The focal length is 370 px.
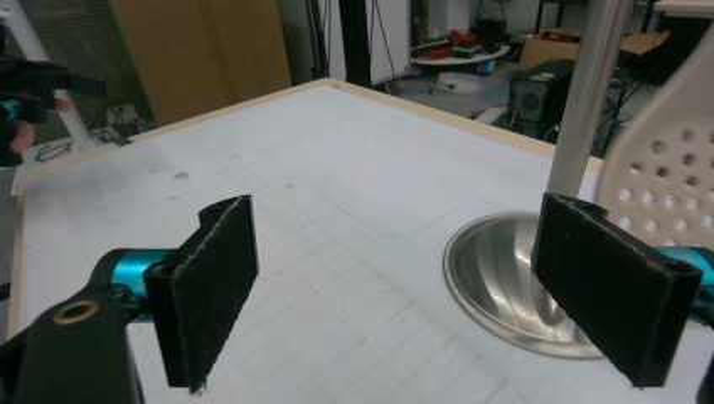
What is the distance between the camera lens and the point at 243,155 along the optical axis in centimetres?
50.1

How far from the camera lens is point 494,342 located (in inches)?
9.08

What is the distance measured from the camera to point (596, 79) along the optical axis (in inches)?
7.45

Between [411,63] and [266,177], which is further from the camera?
[411,63]

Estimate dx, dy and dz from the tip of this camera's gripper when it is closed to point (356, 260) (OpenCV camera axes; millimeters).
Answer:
(-9, 40, 195)

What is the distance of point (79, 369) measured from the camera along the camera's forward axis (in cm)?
4.6

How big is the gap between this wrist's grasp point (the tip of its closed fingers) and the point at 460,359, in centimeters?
15.2

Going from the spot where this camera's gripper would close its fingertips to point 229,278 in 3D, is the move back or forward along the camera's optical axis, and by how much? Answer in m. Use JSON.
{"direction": "back", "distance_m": 0.029}

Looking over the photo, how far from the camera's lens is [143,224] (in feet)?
1.261

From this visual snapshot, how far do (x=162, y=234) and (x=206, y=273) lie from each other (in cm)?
33.6

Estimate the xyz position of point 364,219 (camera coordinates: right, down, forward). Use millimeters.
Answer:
(8, 16, 352)

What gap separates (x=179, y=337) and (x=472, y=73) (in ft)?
9.711

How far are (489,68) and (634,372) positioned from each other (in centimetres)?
293.1

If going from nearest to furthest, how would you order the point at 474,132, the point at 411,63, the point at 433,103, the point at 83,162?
the point at 474,132 < the point at 83,162 < the point at 433,103 < the point at 411,63

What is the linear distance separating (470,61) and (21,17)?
2526 millimetres

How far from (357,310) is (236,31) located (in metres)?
1.928

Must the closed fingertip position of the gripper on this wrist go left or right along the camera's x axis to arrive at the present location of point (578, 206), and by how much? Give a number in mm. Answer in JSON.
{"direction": "right", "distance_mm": 44}

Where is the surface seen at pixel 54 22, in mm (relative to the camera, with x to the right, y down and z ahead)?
(-1581, -945, 1905)

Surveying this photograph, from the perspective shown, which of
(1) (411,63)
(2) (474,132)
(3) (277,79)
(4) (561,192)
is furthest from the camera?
(1) (411,63)

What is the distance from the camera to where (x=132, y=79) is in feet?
7.218

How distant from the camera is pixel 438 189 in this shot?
38.2 centimetres

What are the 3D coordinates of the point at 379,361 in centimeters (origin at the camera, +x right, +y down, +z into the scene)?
(1.5, 9.9, 22.9)

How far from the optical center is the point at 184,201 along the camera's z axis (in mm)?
417

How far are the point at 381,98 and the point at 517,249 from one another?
47.7 cm

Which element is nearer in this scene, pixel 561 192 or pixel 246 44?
pixel 561 192

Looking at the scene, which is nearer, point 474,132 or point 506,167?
point 506,167

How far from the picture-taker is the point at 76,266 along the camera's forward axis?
1.110ft
